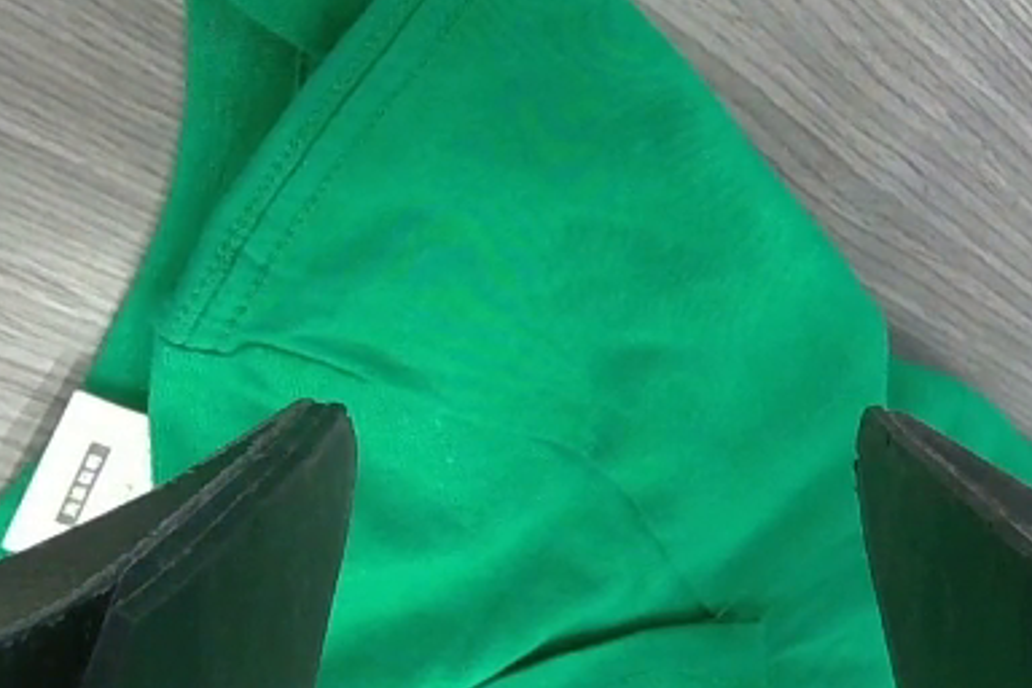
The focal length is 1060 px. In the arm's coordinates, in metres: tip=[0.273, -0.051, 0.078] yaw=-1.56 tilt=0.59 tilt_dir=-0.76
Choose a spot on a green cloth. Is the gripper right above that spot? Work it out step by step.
Green cloth: pixel (466, 216)
Going straight down, the gripper lands at: (491, 288)
Gap right in the image: about -0.004 m
Gap up in the image: about 0.015 m
Image right, in the arm's axes = (cos(yaw), sin(yaw)) = (cos(-1.56), sin(-1.56)) = (0.011, -1.000)
Image up, in the arm's axes = (-sin(yaw), cos(yaw)) = (1.000, 0.011)
Move = gap right * image right + gap up * image up = -0.004 * (0.011, -1.000) + 0.015 * (1.000, 0.011) = (0.015, 0.004) m
Target = tip + move = (0.273, -0.051) + (0.015, 0.004) = (0.288, -0.047) m
Length of the move = sqrt(0.015^2 + 0.004^2) = 0.016 m
Lined up (within 0.02 m)? 0.016 < 0.02, so yes
